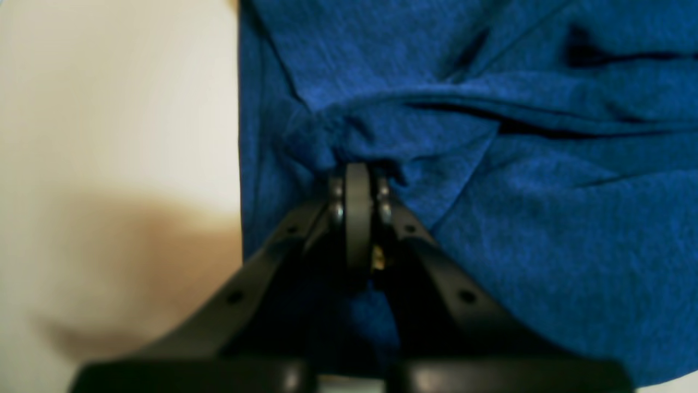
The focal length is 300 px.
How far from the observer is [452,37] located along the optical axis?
4.79 inches

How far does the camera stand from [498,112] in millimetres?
108

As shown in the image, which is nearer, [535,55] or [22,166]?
[535,55]

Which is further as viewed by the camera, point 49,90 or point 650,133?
point 49,90

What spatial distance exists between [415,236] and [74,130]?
0.18 m

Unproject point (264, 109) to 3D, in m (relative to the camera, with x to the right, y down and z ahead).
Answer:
(-0.040, -0.040, 0.131)

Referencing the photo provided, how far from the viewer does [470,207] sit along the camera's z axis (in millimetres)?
114

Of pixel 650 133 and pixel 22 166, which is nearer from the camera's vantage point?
pixel 650 133

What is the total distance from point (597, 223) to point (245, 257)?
146 mm

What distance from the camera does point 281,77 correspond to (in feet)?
0.42

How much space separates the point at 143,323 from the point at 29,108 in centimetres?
12.7

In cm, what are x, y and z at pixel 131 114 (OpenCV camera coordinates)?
(-10.7, -4.1, 14.1)

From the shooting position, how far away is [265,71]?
0.13 meters

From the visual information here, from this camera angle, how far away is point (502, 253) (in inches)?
4.43

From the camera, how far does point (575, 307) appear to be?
110 millimetres

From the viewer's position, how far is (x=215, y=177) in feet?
0.45

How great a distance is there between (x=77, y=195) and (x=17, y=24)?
0.327 feet

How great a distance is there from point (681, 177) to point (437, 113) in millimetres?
95

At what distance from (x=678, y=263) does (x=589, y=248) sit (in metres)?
0.03

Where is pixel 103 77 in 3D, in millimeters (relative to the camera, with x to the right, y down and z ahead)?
(-124, -60, 144)

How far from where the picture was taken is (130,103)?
0.14 m
